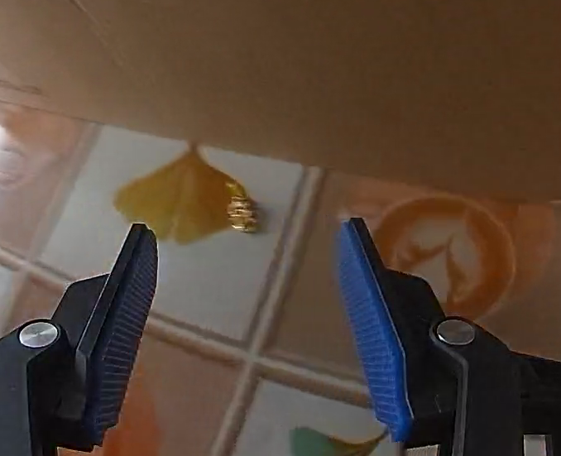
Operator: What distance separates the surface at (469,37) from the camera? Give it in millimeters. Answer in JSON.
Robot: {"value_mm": 83}
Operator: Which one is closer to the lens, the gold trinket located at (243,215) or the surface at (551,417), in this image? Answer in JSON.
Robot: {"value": "surface at (551,417)"}
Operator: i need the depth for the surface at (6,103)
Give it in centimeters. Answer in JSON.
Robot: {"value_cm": 22.0}
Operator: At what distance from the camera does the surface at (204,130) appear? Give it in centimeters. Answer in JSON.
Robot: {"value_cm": 16.6}
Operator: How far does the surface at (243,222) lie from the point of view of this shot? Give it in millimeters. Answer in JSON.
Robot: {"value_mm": 166}
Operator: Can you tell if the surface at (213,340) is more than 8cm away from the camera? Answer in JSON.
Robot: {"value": true}
